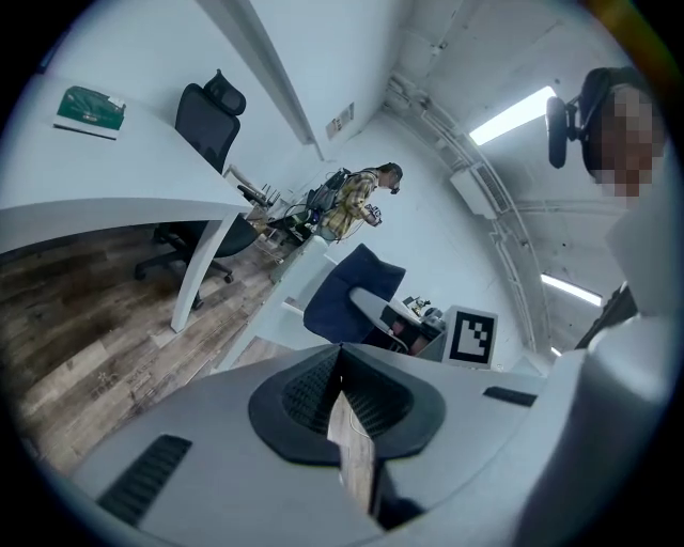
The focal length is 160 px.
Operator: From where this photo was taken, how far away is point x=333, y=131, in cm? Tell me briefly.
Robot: The camera is 189 cm from point x=333, y=131.
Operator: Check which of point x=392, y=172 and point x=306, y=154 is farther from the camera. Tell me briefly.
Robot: It's point x=306, y=154.
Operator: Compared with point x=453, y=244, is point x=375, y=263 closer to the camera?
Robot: yes
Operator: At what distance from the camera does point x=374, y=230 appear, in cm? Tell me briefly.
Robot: Roughly 272 cm from the viewpoint.
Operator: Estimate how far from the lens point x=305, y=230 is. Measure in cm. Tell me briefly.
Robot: About 232 cm from the camera.
